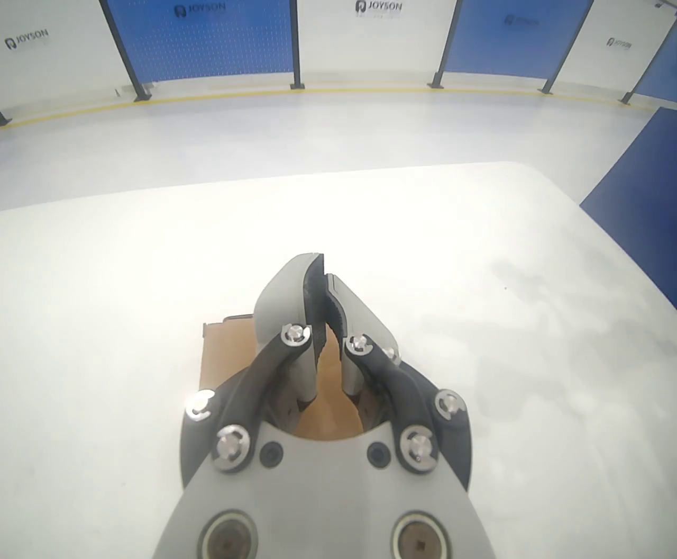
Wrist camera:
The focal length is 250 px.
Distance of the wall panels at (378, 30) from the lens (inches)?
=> About 86.1 inches.
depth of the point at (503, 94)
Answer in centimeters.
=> About 258.1 centimeters.
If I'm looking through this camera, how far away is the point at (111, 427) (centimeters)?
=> About 19.4 centimeters.
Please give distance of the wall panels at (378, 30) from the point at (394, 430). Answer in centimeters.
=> About 317.4 centimeters.
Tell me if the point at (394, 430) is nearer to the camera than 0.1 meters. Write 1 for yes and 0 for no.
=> 1
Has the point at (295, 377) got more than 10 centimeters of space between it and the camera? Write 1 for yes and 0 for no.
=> 0
